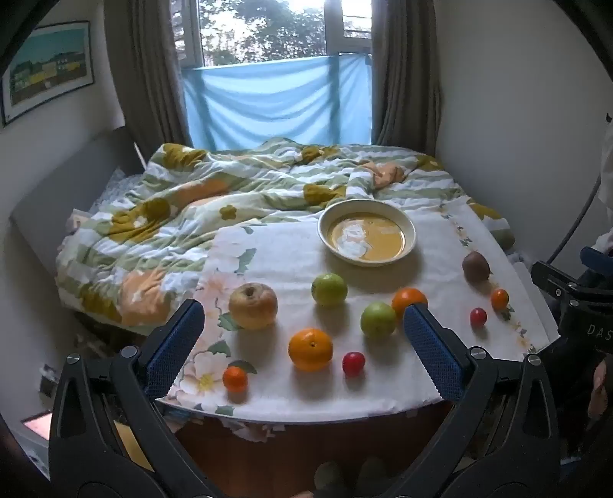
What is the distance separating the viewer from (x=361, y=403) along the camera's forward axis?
0.777ft

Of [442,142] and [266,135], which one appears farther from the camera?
[266,135]

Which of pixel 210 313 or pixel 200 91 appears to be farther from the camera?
pixel 200 91

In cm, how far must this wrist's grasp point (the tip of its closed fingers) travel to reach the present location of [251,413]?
21.9

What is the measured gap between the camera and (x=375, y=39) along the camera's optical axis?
39.62 inches

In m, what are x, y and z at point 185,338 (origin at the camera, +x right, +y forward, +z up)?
(-0.052, 0.086, -0.045)

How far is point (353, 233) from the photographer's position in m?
0.480

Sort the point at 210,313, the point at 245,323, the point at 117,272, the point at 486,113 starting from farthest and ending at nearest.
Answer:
the point at 486,113 > the point at 117,272 > the point at 210,313 > the point at 245,323

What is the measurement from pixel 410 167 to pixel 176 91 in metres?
1.450

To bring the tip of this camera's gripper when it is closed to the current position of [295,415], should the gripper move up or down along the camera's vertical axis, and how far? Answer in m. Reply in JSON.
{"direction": "down", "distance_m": 0.187}

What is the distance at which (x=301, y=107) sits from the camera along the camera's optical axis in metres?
1.452

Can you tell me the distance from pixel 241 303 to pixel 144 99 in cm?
155.9

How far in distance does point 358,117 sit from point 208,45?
1.193 m

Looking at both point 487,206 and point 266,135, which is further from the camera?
point 266,135

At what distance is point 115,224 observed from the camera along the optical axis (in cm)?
75.0

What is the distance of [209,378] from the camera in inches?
10.62

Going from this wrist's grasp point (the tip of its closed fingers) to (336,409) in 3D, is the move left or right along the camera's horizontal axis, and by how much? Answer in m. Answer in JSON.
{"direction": "right", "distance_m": 0.040}

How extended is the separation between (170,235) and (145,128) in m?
0.974

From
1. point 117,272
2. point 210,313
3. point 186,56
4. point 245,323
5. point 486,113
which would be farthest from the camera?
point 186,56

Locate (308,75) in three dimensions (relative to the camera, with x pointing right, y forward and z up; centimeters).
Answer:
(2.2, 130.9, 104.9)

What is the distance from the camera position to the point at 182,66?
1148 millimetres

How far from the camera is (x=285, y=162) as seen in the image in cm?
117.8

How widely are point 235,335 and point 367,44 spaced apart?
1.716 m

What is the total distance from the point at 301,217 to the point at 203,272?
486 mm

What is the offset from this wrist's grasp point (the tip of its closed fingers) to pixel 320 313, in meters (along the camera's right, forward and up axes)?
(0.024, 0.221, -0.087)

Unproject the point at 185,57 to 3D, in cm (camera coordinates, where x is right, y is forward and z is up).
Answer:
(-81.4, 111.2, 120.6)

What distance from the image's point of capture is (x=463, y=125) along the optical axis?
998 mm
